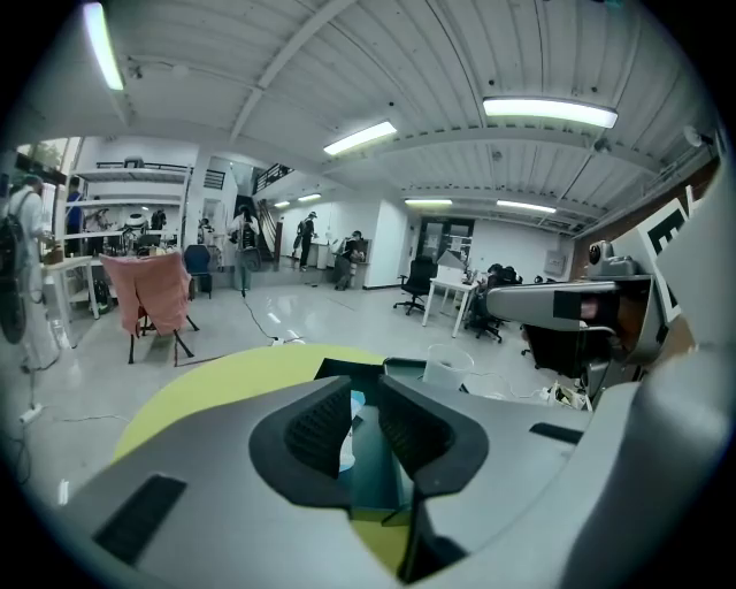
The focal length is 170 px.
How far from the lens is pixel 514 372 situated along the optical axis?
5.535 ft

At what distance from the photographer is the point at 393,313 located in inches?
127.23

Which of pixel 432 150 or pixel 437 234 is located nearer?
pixel 432 150

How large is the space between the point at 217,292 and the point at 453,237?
6.315 meters

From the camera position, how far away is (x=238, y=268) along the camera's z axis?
2.848m

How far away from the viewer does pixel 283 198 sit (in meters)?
5.442

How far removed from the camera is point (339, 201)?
16.011 ft

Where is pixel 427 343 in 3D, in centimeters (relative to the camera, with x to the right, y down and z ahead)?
(82.5, 69.0, 223.2)

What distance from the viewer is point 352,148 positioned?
280.0 cm

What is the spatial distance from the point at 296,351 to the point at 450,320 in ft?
11.201

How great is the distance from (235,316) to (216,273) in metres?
1.497

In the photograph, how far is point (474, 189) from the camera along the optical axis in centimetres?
340.9

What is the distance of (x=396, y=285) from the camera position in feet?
18.524

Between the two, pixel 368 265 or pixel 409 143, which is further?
pixel 368 265

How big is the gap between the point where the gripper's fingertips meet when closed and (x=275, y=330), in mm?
2108

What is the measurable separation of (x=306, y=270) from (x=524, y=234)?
6302 millimetres

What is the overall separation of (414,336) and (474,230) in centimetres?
441.9

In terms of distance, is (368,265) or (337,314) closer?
(337,314)

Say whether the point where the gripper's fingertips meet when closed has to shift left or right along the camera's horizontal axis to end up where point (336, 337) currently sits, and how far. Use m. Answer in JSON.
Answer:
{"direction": "left", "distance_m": 0.361}

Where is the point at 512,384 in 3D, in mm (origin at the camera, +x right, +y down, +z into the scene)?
(1613, 1022, 1459)

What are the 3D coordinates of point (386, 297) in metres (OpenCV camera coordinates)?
(0.520, 0.126, 4.285)

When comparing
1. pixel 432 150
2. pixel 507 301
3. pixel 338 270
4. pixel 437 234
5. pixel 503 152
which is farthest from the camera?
pixel 437 234

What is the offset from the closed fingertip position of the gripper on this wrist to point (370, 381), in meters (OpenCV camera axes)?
(0.002, 0.128, 0.222)

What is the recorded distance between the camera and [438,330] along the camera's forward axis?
106.77 inches

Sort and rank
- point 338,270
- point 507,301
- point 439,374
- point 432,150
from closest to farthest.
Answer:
1. point 507,301
2. point 439,374
3. point 432,150
4. point 338,270

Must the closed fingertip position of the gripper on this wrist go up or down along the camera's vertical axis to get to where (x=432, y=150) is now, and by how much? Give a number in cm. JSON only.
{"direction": "up", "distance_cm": 252.8}

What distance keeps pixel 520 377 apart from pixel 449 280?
162.4cm
